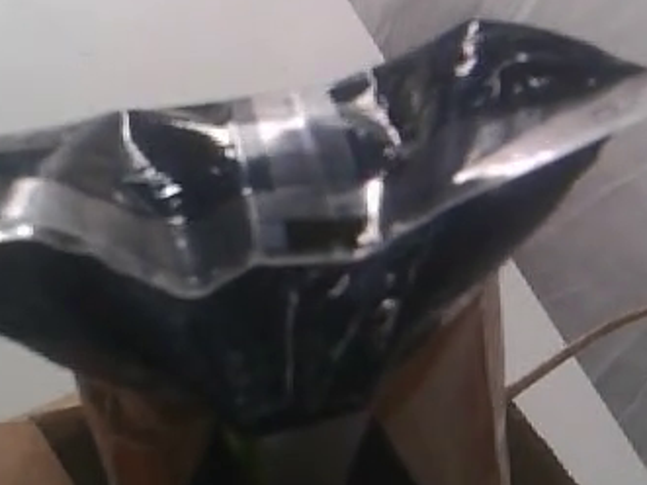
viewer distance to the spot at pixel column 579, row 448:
664 mm
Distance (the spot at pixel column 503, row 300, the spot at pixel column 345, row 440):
647 mm
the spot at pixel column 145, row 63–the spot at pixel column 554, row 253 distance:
389 mm
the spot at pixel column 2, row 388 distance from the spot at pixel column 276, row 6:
481 mm
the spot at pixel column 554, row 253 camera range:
859 mm
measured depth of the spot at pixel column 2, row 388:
519 mm
